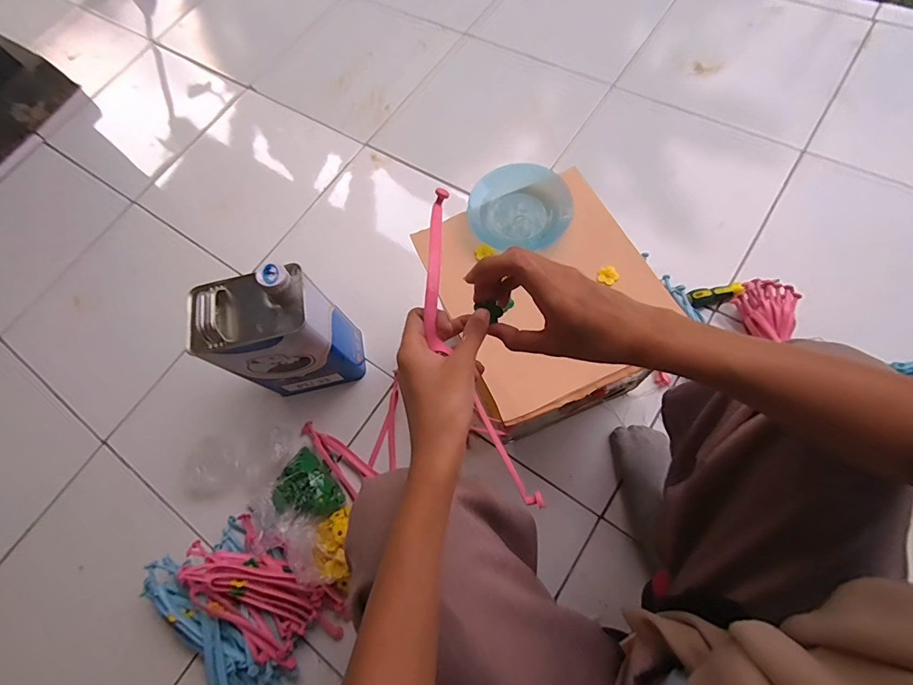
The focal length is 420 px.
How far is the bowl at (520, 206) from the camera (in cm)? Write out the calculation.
Edges: (467, 206), (573, 206)
True size ≈ 13.7 cm
Size in the image = 573 - 467 = 106 px
Distance = focal length × true size / size in the image = 420 × 13.7 / 106 = 54.3 cm
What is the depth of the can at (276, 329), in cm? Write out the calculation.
Edges: (189, 332), (362, 332)
True size ≈ 26.8 cm
Size in the image = 362 - 189 = 173 px
Distance = focal length × true size / size in the image = 420 × 26.8 / 173 = 65.1 cm
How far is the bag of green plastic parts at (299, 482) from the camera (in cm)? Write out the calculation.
Edges: (252, 501), (348, 501)
True size ≈ 15.4 cm
Size in the image = 348 - 252 = 96 px
Distance = focal length × true size / size in the image = 420 × 15.4 / 96 = 67.4 cm
